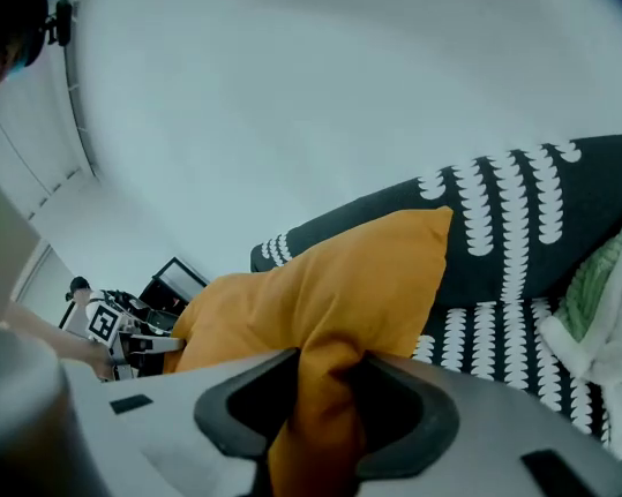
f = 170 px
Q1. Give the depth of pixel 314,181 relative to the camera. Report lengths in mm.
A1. That's 450mm.

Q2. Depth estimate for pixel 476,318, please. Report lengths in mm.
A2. About 290mm from the camera.

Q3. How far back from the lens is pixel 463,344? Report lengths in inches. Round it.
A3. Estimated at 11in.

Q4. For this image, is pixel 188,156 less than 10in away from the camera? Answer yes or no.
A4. no

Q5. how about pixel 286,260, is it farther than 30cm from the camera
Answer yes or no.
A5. yes

